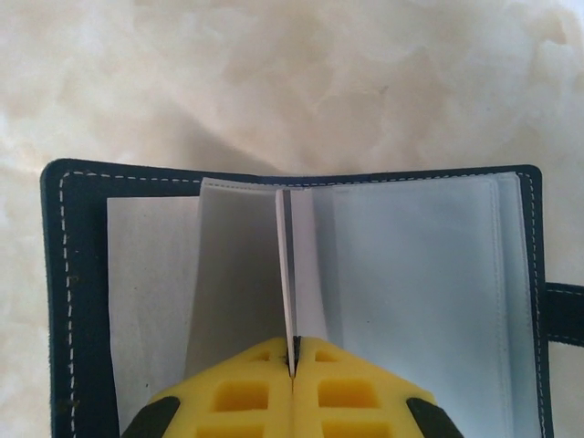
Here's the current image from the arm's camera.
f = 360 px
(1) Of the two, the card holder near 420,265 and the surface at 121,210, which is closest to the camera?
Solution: the surface at 121,210
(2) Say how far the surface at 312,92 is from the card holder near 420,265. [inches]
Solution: around 2.8 inches
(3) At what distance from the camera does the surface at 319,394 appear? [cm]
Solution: around 6.9 centimeters
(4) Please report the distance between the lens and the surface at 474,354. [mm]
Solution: around 114 millimeters
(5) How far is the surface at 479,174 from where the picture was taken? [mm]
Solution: around 127 millimeters
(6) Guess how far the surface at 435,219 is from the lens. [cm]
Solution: around 11.6 centimeters
